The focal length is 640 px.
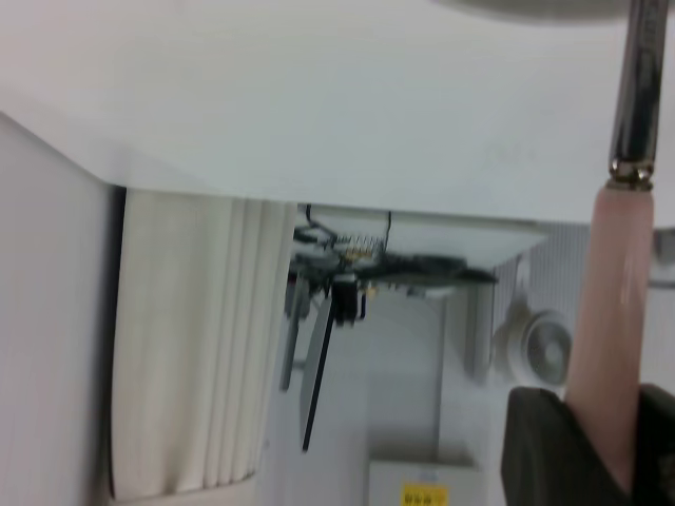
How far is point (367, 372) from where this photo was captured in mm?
2196

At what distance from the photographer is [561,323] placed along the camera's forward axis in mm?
1860

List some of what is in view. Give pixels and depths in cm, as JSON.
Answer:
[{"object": "handle", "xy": [612, 326], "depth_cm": 11.0}]

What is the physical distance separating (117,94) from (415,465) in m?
1.966

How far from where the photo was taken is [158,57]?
0.358 metres

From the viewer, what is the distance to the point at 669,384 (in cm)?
218.2

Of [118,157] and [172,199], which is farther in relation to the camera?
[172,199]

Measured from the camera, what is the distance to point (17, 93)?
430mm

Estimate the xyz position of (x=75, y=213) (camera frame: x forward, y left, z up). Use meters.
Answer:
(0.604, 0.240, 0.042)

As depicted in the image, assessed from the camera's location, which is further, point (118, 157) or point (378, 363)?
point (378, 363)

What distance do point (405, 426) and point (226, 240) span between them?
1664mm

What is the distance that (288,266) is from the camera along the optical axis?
2.491 ft

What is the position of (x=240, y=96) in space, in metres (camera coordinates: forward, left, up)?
(0.400, 0.057, 0.101)

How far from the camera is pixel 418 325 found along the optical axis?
2.218 metres

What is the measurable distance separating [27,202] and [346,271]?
1096 millimetres

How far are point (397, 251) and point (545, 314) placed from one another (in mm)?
768

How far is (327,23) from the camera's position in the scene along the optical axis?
1.009 feet

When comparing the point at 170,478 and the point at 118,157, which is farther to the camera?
the point at 170,478
